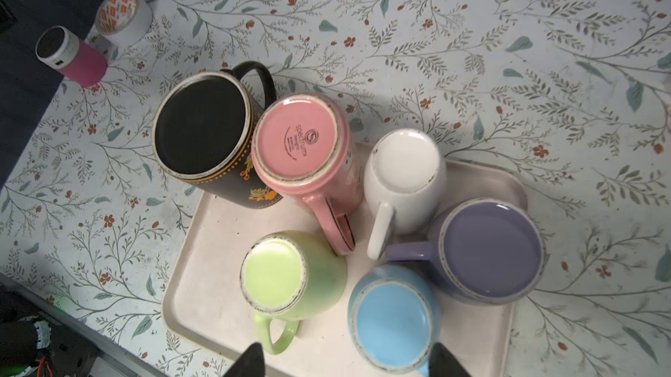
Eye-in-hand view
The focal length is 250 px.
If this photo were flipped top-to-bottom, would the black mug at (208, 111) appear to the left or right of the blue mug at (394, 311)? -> left
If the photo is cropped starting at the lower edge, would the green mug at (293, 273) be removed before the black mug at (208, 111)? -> yes
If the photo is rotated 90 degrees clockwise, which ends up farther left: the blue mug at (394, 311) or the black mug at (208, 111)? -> the blue mug
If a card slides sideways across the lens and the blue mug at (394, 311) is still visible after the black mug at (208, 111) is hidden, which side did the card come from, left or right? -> left
